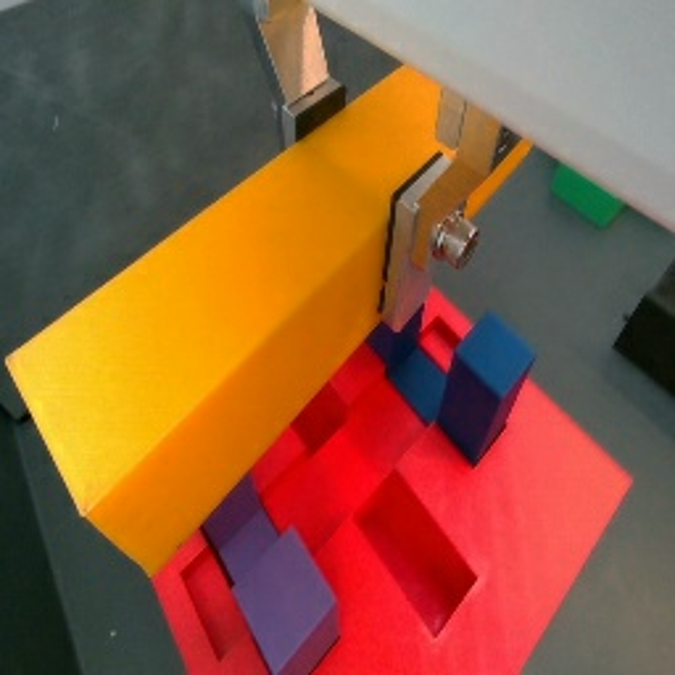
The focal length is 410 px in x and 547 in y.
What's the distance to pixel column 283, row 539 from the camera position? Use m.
0.170 m
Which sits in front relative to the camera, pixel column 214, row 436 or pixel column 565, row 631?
pixel column 214, row 436
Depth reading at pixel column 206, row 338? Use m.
0.092 m
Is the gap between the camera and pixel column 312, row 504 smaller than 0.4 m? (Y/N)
Y
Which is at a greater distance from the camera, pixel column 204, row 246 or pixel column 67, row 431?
pixel column 204, row 246
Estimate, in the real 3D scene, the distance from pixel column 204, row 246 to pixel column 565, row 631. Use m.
0.268 m
